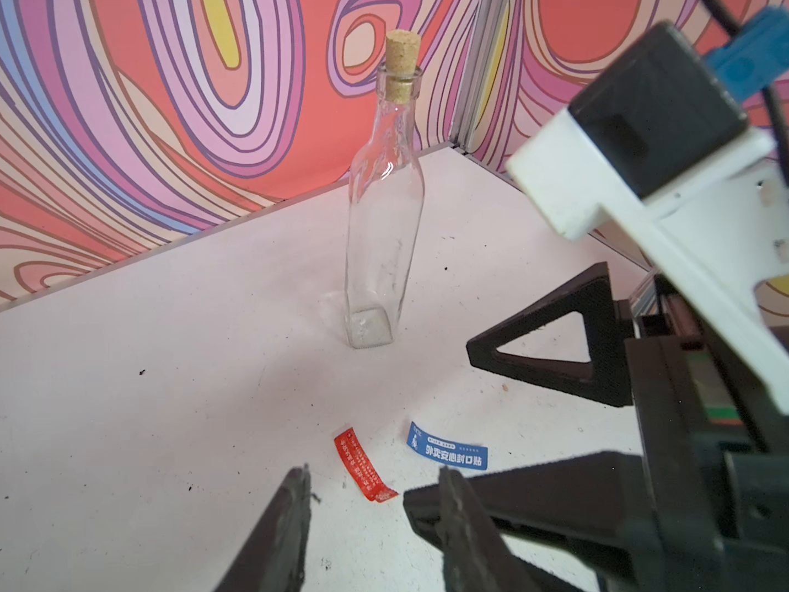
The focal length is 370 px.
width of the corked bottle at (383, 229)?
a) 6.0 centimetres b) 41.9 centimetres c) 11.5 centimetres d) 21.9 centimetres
a
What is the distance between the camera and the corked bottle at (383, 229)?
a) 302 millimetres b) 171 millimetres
a
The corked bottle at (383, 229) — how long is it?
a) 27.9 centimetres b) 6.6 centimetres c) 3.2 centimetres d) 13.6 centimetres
a
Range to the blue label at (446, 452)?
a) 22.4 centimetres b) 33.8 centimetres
b
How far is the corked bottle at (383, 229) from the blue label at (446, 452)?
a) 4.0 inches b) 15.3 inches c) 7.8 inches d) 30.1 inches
c
